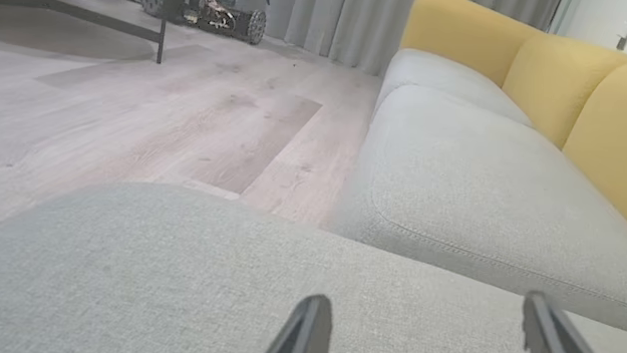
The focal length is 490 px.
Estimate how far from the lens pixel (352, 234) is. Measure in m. ~0.642 meters
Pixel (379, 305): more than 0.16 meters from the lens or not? yes
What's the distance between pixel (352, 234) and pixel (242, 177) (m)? ~0.824 meters
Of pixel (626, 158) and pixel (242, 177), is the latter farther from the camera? yes
